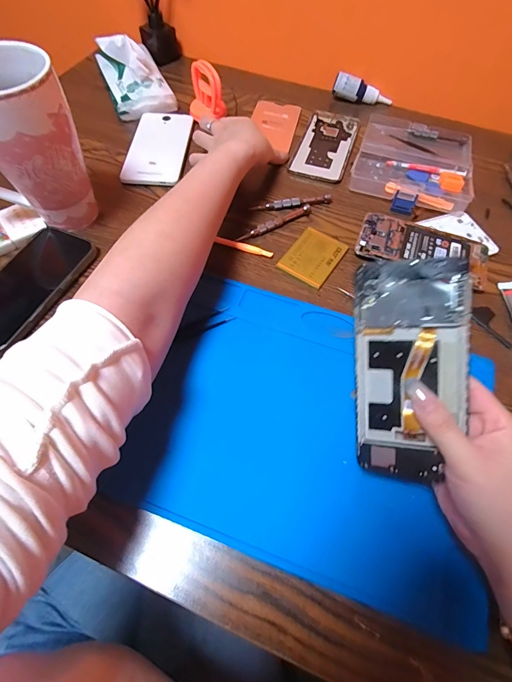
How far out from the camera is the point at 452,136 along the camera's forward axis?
0.507 m

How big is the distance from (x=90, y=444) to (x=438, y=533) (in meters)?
0.249

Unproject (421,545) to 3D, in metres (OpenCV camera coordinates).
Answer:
(0.121, 0.150, 0.255)

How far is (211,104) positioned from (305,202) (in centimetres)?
21.9

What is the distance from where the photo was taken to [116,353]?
213 millimetres

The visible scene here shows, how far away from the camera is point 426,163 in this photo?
1.549 ft

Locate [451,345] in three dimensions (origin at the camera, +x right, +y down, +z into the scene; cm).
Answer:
(12.9, 0.3, 22.9)

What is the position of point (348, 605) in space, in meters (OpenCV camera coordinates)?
(0.065, 0.185, 0.243)

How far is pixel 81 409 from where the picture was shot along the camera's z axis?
0.190 m

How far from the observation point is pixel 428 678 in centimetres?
22.6

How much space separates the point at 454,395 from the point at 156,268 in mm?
226

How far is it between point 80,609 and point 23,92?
1.689 feet

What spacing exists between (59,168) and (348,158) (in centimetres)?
36.4

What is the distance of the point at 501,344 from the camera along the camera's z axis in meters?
0.349

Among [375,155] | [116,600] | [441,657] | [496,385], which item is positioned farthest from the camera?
[375,155]

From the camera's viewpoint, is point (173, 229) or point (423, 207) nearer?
point (173, 229)

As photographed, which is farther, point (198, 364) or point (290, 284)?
point (290, 284)

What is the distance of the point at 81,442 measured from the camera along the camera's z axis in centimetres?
18.9

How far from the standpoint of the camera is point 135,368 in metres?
0.225

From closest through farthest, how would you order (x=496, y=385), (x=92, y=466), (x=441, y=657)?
(x=92, y=466) < (x=441, y=657) < (x=496, y=385)

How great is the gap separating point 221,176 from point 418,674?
16.08 inches

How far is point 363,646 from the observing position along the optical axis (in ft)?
0.767

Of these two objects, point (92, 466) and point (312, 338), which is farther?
point (312, 338)
